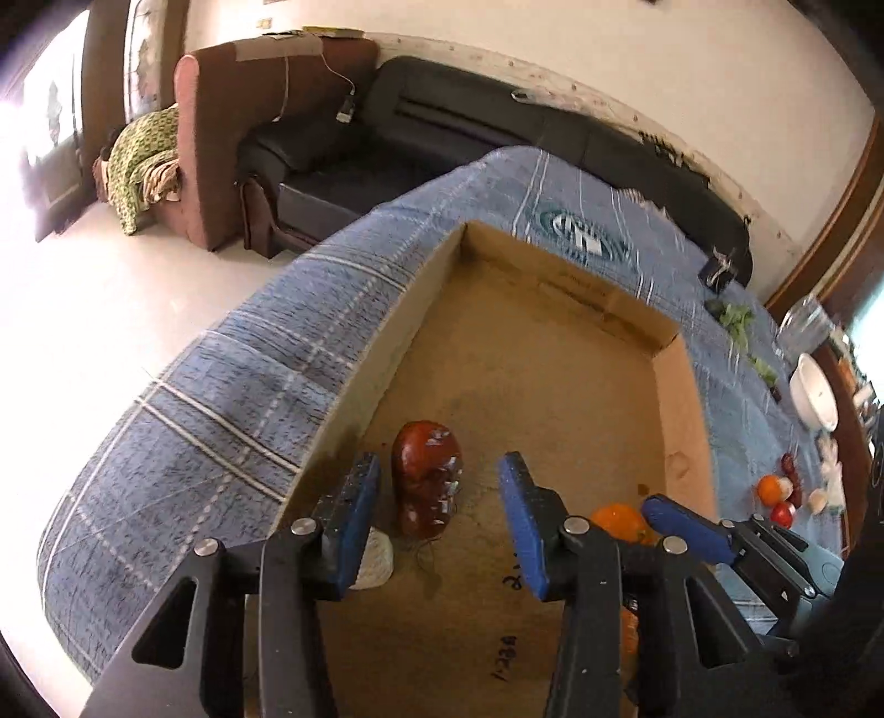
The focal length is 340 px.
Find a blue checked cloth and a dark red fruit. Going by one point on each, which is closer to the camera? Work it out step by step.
Blue checked cloth: pixel (210, 387), depth: about 14.0 cm
Dark red fruit: pixel (427, 478), depth: about 11.2 cm
Depths: 11.2 < 14.0
Answer: dark red fruit
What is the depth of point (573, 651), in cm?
4.1
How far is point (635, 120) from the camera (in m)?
0.957
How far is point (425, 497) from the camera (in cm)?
11.5
